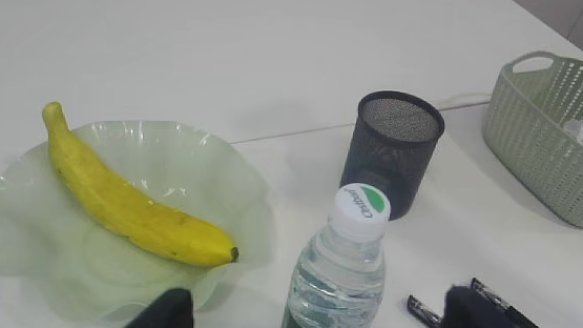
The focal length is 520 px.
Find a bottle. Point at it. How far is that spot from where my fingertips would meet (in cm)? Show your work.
Where the fingertips would meet: at (318, 324), depth ≈ 12.0 cm
Bottle: at (334, 299), depth ≈ 30.4 cm
Ahead = object depth - fingertip depth = 30.4 - 12.0 = 18.4 cm
Right of the fingertips ≈ 1.3 cm
Down from the fingertips ≈ 3.3 cm
Total distance = √(ahead² + right² + down²) = √(18.4² + 1.3² + 3.3²) = 18.7 cm
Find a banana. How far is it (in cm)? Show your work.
Position in the image: (159, 228)
Opposite edges: (48, 140), (210, 265)
Size in the image = √((210 - 48)² + (265 - 140)²) = 205 px
True size ≈ 17.2 cm
Depth = focal length · true size / size in the image = 520 · 17.2 / 205 = 43.6 cm
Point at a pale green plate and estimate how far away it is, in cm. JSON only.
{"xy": [89, 272], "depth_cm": 42.5}
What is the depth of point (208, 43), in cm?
72.1
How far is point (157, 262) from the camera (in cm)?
44.1
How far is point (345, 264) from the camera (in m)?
0.295
